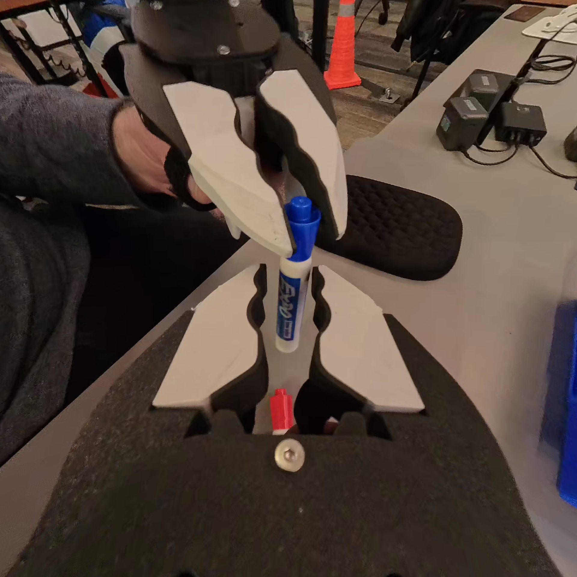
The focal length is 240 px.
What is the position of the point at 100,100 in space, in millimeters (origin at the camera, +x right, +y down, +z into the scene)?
(-150, -150, 193)

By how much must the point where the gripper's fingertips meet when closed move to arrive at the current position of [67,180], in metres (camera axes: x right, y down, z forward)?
(-0.201, -0.087, 0.076)

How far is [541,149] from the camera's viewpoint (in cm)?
44.8

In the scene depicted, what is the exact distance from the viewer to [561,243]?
27.8 cm

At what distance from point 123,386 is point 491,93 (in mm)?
695

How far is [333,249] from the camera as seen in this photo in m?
0.28

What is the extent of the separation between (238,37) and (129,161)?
0.13 meters

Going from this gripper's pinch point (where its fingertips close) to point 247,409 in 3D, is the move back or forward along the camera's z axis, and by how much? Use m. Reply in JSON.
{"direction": "back", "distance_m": 0.068}

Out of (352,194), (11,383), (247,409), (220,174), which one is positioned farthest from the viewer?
(352,194)

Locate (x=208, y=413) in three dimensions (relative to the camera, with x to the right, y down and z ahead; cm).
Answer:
(-2.1, 3.2, 6.2)

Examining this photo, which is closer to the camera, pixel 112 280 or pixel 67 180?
pixel 67 180

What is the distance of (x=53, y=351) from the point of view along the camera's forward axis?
0.796 ft

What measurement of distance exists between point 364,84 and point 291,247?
110.34 inches

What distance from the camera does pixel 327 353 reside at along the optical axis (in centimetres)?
7.6

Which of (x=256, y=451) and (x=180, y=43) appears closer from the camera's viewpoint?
(x=256, y=451)

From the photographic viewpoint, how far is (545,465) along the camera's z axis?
175mm

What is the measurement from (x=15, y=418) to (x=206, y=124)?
0.930ft

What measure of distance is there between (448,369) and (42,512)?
0.33 metres

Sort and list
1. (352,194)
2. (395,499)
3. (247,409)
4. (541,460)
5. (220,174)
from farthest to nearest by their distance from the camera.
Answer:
(352,194) → (541,460) → (220,174) → (247,409) → (395,499)

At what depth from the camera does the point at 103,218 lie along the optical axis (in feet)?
1.11

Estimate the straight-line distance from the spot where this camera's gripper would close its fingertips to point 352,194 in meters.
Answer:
0.21

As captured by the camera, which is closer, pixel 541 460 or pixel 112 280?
pixel 541 460

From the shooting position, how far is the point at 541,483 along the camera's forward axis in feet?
0.56

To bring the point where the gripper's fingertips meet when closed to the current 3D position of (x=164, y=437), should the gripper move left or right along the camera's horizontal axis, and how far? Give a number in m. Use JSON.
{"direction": "left", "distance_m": 0.029}

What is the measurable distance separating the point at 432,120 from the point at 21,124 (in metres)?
0.65

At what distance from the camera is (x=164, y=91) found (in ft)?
0.35

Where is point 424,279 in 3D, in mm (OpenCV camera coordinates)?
(144, -10, 256)
